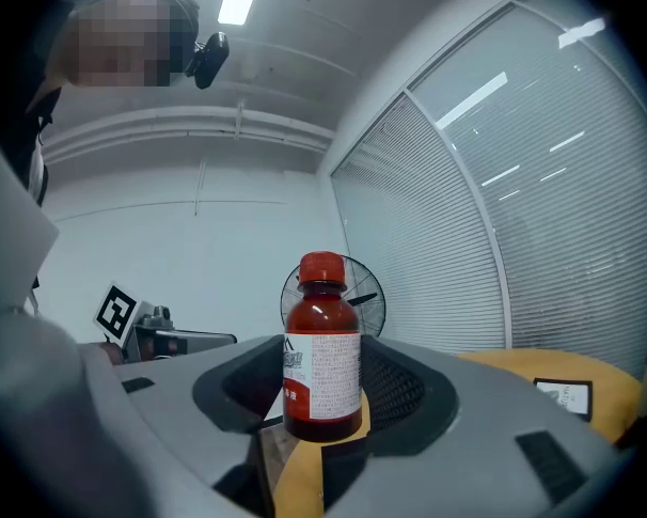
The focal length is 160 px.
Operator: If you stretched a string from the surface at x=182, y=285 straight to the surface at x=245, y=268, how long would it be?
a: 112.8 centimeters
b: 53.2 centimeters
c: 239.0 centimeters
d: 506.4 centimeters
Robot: b
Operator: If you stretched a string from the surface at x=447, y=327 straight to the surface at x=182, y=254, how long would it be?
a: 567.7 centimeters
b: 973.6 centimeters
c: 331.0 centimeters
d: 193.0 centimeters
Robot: d
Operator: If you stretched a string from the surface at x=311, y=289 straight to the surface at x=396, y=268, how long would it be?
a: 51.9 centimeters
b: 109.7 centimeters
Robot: b
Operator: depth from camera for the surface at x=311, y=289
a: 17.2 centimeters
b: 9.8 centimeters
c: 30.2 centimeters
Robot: b
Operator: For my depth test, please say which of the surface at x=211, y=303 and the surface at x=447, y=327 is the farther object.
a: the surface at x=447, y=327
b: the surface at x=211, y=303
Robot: b
